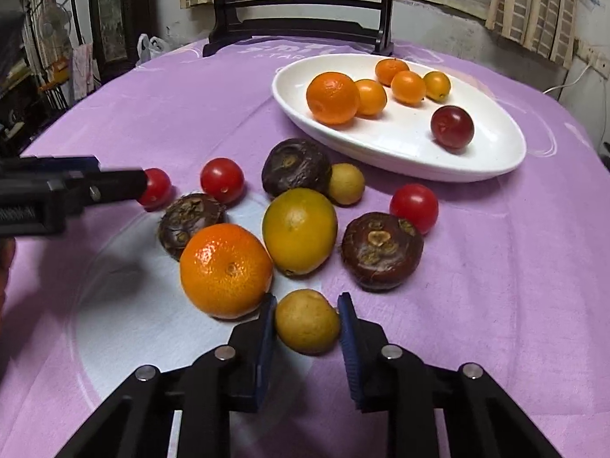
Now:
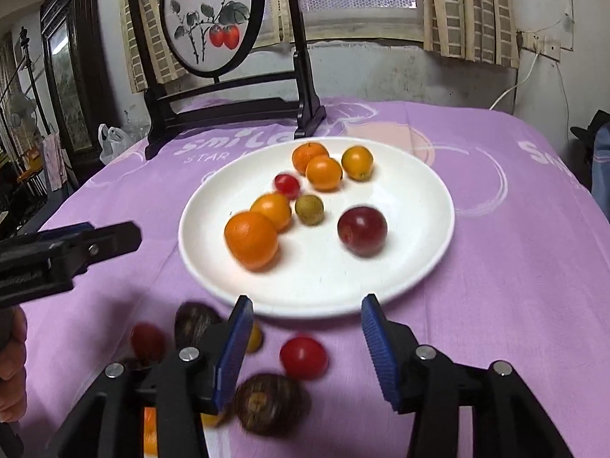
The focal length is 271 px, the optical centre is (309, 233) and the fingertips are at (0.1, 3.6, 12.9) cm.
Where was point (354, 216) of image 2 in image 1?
[450, 112]
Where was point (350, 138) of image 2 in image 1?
[428, 68]
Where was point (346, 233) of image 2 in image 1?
[440, 124]
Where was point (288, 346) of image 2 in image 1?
[401, 194]
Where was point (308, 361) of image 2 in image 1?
[425, 208]
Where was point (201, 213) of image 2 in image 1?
[284, 88]
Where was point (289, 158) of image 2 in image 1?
[372, 68]
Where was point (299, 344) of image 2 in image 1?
[415, 190]
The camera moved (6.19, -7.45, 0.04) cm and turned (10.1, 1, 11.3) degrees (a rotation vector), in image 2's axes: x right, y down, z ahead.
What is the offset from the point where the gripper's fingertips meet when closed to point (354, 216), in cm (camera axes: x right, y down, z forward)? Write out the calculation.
In image 1: (450, 112)
Lens distortion: too large to triangulate
Estimated depth ≈ 20.5 cm
Right of the camera = (x - centre x) * depth / focal length = (354 - 309) * 20.5 / 271 = 3.4 cm
Down from the camera = (y - centre y) * depth / focal length = (216 - 233) * 20.5 / 271 = -1.3 cm
From the fingertips = (right, down, depth) - fingertips = (3.4, -1.3, 20.5) - (0.1, 3.6, 12.9) = (3.3, -4.9, 7.6) cm
Between the fingers? no
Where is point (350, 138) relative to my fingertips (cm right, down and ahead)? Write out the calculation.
In image 1: (428, 68)
Lens distortion: too large to triangulate
Estimated depth ≈ 32.5 cm
Right of the camera ≈ 5.1 cm
Down from the camera ≈ -11.9 cm
From the fingertips = (right, down, depth) - fingertips = (5.1, -11.9, 32.5) - (0.1, 3.6, 12.9) = (5.0, -15.5, 19.6) cm
Between the fingers? no
